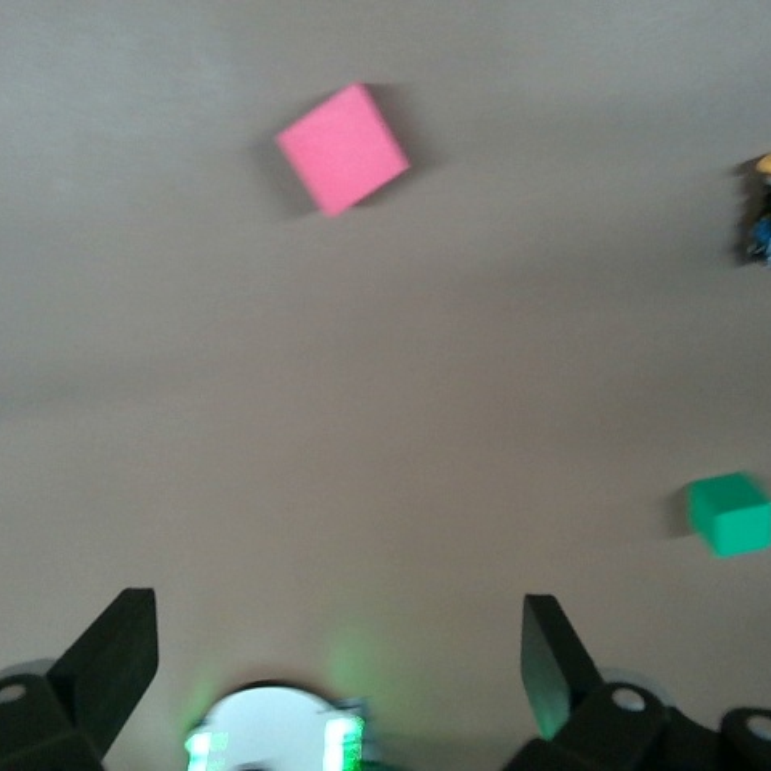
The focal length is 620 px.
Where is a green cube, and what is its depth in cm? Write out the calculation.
Location: (733, 513)
Edges: (725, 476), (741, 554)
Size in pixels = sqrt((741 - 725)^2 + (554 - 476)^2) = 80 px
Real size: about 6.8 cm
Depth = focal length * real size / size in pixels = 620 * 6.8 / 80 = 52.7 cm
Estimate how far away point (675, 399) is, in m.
0.536
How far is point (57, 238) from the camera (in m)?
0.464
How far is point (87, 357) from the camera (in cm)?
50.6
